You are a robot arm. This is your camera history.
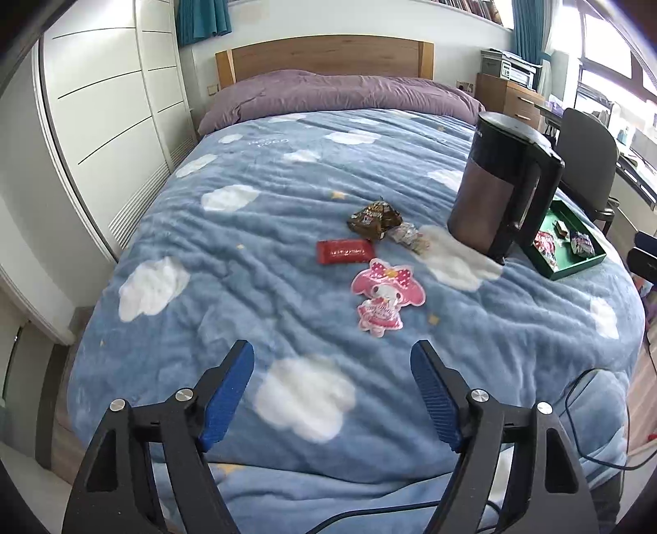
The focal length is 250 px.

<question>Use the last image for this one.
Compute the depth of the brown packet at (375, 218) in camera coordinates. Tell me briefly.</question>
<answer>39.6cm.</answer>
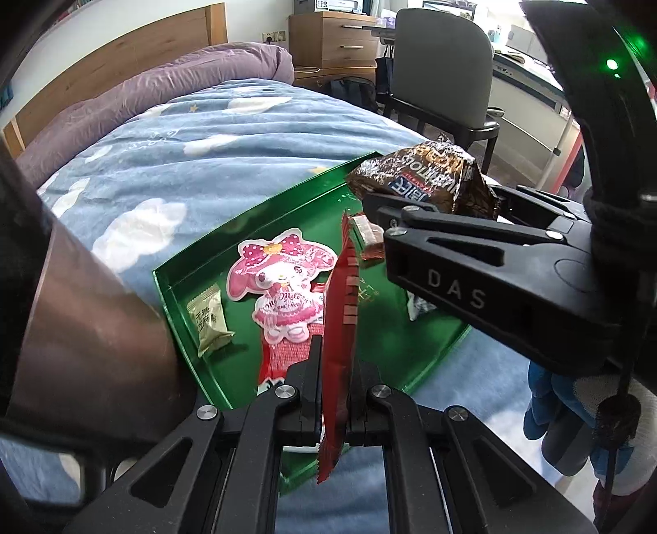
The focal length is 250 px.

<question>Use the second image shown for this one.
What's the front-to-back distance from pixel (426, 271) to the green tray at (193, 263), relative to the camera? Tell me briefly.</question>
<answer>15.4cm, approximately.</answer>
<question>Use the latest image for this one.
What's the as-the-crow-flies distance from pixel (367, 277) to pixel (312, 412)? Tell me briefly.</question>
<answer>Approximately 16.9cm.</answer>
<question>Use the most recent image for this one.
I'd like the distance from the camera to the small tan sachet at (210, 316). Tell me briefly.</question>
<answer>Maybe 18.4cm.</answer>
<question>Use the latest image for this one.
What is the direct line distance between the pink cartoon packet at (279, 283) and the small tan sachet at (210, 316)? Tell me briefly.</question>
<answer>Straight line: 6.5cm.</answer>
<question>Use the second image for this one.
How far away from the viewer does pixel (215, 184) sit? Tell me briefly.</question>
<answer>Maybe 29.4cm.</answer>
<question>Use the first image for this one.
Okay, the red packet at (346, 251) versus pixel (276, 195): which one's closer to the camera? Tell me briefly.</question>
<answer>The closer one is the red packet at (346, 251).</answer>
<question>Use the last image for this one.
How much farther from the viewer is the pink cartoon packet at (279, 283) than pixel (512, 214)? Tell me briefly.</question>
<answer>Roughly 9.5cm.</answer>
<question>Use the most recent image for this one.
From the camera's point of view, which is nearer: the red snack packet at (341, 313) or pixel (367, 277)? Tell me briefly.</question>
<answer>That would be the red snack packet at (341, 313).</answer>
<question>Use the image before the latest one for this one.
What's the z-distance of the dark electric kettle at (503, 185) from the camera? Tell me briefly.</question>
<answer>I'd estimate 28.6cm.</answer>
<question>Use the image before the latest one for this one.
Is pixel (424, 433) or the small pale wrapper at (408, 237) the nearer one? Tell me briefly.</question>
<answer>Looks like pixel (424, 433).</answer>
